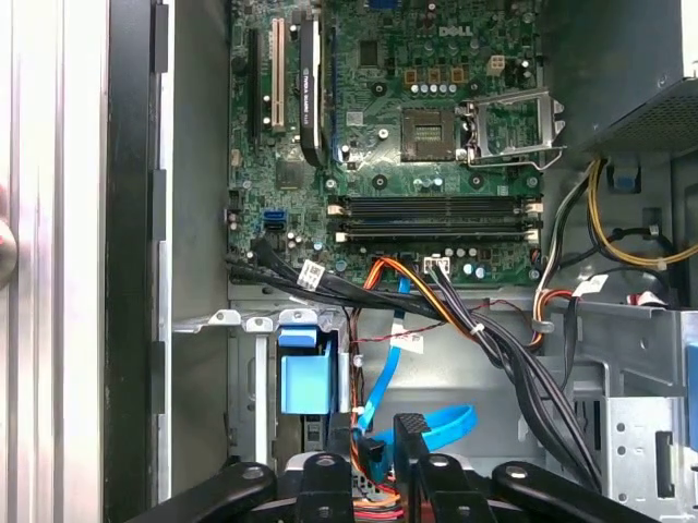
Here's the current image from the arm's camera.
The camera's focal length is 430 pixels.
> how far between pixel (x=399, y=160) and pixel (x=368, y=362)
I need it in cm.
16.3 centimetres
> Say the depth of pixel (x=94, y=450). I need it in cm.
36.2 centimetres
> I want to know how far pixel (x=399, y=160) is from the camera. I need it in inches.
13.4 inches
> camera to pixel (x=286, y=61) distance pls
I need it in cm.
34.0 centimetres
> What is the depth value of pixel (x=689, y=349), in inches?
7.3 inches
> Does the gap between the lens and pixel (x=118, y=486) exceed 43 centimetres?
No
